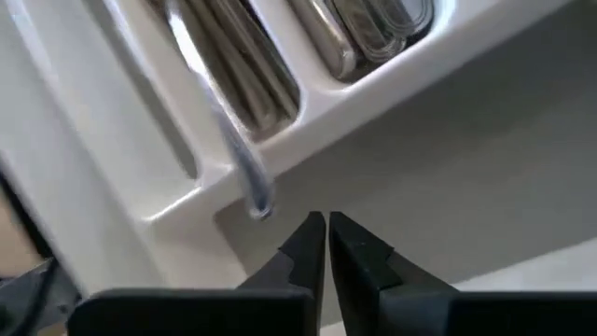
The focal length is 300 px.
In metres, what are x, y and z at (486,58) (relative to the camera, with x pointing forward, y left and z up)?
(0.129, -0.080, 0.048)

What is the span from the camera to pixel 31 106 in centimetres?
18.2

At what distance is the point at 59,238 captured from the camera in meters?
0.172

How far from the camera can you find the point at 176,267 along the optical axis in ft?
0.571

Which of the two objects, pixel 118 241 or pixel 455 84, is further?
pixel 118 241

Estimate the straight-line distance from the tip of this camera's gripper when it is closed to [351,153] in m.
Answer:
0.059

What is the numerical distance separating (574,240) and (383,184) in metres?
0.087

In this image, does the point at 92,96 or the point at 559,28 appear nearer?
the point at 559,28

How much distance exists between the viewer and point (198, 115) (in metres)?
0.140

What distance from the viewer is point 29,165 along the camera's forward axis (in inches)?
6.89

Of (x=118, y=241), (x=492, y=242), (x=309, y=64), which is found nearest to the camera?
(x=309, y=64)

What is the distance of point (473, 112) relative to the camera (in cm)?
13.6

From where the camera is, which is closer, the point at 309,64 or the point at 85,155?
the point at 309,64

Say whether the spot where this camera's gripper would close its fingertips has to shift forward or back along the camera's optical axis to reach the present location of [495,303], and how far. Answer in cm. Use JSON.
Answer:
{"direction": "back", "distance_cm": 7.5}

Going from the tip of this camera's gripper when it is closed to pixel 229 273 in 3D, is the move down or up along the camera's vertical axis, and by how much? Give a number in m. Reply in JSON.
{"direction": "down", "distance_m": 0.047}

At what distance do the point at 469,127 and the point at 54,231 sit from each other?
22.8cm

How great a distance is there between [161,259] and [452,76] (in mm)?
179

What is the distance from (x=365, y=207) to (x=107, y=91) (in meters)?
0.153

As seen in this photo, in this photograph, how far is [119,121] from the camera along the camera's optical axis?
6.41 inches

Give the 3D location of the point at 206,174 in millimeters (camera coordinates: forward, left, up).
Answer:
(142, 44, -2)

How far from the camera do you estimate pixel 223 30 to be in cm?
13.4

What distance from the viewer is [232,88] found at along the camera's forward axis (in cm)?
13.9

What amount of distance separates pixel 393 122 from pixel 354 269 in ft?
0.313

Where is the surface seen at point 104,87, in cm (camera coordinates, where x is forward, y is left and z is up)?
(16.3, 10.7, 4.5)

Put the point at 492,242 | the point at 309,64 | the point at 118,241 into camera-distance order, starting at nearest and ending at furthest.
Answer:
the point at 309,64
the point at 492,242
the point at 118,241

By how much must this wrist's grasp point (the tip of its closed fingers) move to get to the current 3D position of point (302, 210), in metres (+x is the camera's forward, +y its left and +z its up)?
(0.067, 0.009, -0.004)

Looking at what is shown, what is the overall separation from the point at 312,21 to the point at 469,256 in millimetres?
136
